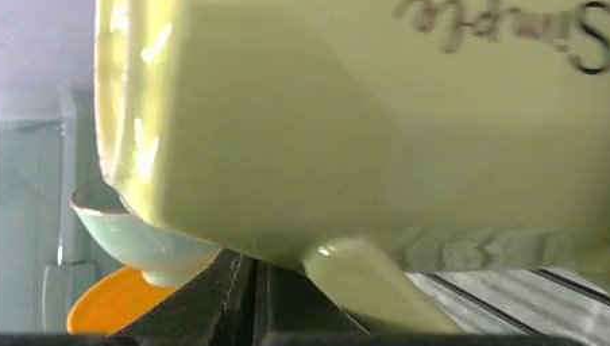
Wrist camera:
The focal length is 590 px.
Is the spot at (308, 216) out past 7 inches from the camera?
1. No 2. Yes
1.

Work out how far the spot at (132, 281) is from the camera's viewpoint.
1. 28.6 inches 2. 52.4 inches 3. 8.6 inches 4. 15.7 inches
4.

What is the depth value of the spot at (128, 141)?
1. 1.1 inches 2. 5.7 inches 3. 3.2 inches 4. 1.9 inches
3.

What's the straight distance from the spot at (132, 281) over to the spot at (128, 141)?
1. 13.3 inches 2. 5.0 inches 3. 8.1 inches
1.

